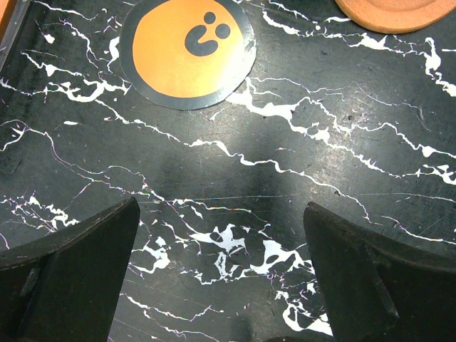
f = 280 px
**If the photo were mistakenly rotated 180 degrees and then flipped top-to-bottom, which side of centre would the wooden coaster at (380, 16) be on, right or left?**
Left.

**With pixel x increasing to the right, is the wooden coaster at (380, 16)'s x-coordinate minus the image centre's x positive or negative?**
Positive.

